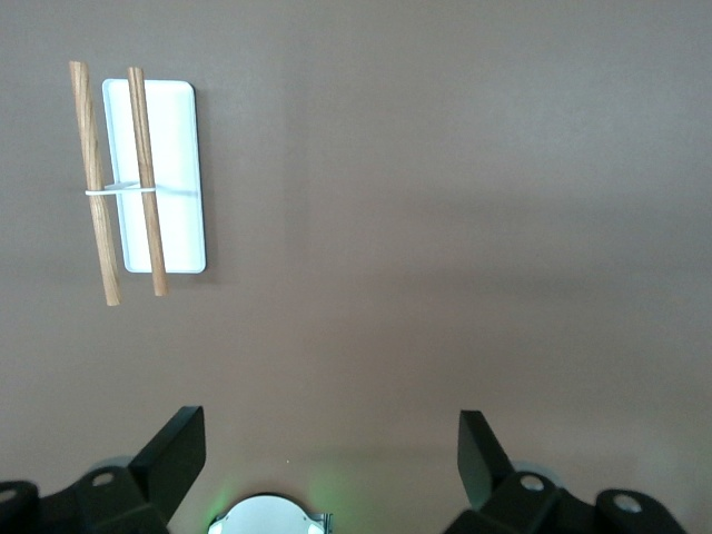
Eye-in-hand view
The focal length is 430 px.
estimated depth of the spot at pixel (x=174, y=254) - 0.573 metres.
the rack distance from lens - 0.453 metres.
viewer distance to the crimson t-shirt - No crimson t-shirt in this image.
